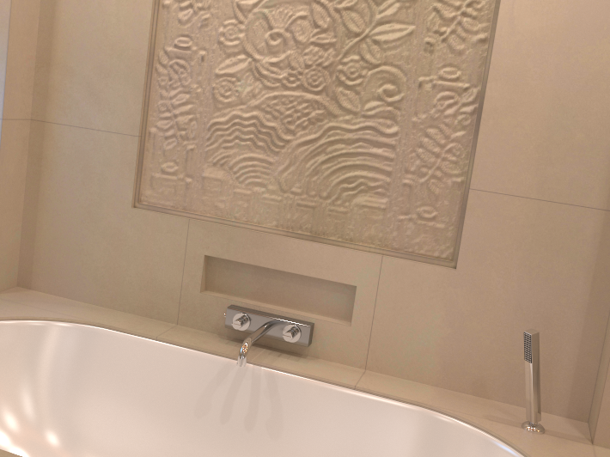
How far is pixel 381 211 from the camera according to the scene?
2314 millimetres

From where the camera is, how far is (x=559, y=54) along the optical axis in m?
2.09

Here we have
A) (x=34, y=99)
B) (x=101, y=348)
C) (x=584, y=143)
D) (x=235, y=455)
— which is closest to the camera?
(x=584, y=143)

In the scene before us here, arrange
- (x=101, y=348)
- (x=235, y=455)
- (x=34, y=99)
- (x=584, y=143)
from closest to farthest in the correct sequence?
(x=584, y=143)
(x=235, y=455)
(x=101, y=348)
(x=34, y=99)

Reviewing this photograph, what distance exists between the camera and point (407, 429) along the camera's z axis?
7.11 feet

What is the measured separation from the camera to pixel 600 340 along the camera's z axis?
2.17m

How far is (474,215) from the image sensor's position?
2.21 m

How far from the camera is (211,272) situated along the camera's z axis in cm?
251

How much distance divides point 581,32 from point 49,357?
1849mm

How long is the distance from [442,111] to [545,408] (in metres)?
0.90

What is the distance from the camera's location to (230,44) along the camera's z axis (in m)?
2.37

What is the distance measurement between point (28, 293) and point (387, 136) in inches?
53.5

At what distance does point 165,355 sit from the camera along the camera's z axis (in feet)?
7.77

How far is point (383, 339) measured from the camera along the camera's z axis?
7.67 feet

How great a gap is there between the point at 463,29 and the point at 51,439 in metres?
1.74

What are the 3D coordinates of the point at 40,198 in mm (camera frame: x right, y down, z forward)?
(-922, -103, 2615)

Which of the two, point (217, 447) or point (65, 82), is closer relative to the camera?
point (217, 447)

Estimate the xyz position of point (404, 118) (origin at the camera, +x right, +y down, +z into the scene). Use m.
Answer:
(0.29, -0.33, 2.26)

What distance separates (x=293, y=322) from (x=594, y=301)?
0.87 metres

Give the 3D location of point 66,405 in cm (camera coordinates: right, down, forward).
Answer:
(-75, 55, 239)

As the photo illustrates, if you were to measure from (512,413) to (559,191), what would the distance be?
0.64 metres

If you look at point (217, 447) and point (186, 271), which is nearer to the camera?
point (217, 447)

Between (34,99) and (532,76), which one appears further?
(34,99)
